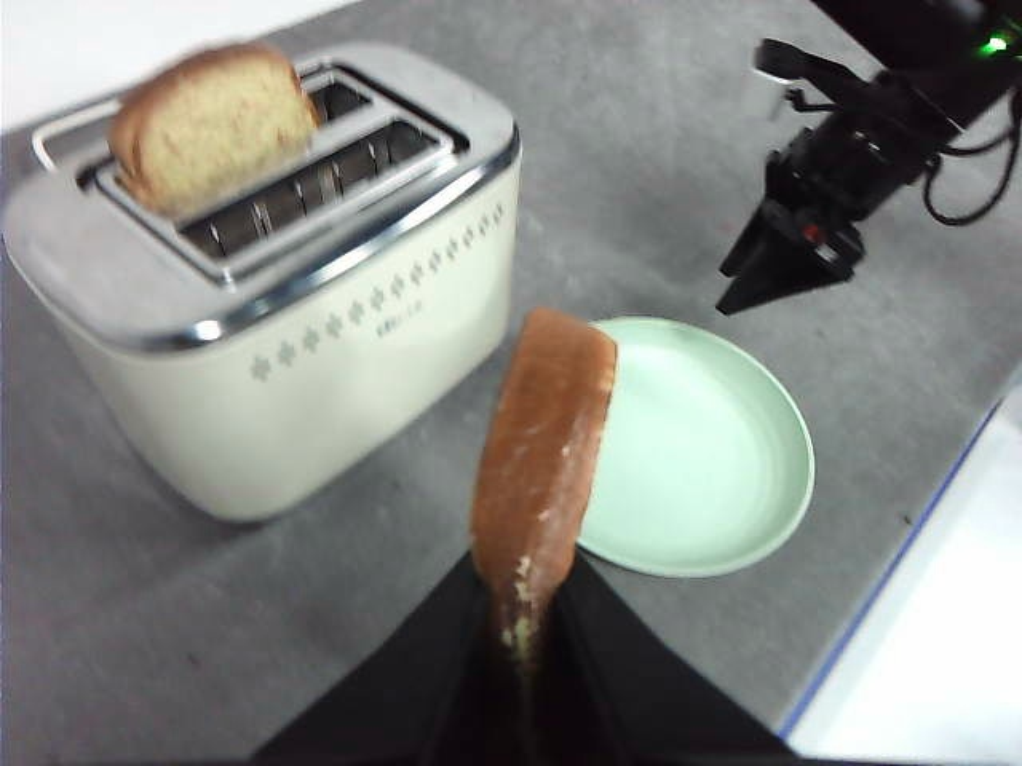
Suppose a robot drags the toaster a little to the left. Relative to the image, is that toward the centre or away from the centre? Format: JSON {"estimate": "away from the centre"}
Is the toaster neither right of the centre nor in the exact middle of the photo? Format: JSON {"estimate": "yes"}
